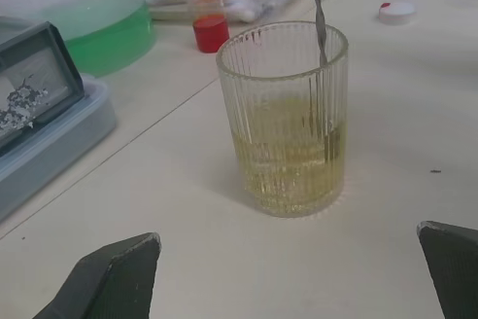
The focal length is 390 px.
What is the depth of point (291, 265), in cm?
21.4
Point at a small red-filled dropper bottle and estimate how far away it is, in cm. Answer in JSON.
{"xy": [208, 25], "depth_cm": 40.2}
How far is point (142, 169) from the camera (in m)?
0.304
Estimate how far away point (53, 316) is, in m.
0.062
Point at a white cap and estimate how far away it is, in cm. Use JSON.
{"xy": [393, 13], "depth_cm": 40.1}
